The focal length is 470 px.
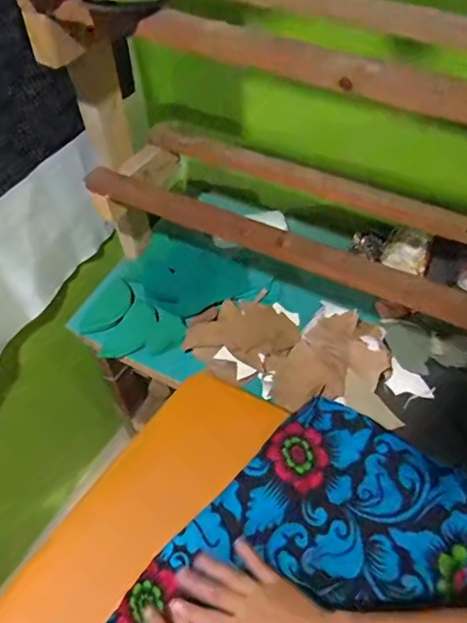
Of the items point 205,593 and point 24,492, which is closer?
point 205,593

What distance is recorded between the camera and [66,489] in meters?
1.211

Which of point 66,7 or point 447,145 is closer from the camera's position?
point 66,7

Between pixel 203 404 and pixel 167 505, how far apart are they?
0.171 meters

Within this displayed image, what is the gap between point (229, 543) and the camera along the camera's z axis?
20.02 inches

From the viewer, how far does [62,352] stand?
45.39 inches

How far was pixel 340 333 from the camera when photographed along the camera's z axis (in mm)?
777

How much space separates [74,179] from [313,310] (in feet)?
1.642

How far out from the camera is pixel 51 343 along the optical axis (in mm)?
1133

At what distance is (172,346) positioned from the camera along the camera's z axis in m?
0.796

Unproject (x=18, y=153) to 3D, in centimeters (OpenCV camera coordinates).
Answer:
(-31.8, -23.2, 69.2)

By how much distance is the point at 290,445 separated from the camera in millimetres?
572

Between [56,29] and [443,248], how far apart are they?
65.1 centimetres

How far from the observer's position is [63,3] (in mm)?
499

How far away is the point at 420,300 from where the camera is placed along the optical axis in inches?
22.63

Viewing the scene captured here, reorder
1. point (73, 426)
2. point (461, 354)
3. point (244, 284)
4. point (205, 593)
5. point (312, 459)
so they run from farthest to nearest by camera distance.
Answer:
point (73, 426), point (244, 284), point (461, 354), point (312, 459), point (205, 593)

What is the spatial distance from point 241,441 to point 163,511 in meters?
0.169

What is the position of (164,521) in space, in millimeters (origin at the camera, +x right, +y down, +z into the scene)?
(-111, 340, 758)

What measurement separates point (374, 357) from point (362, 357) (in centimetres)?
2.5

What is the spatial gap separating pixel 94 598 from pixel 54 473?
0.563 m

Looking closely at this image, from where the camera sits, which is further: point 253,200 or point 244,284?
point 253,200

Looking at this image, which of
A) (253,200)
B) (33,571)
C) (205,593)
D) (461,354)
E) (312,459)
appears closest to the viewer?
(205,593)

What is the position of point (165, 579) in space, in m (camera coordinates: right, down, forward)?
(-0.071, 0.278, 0.487)
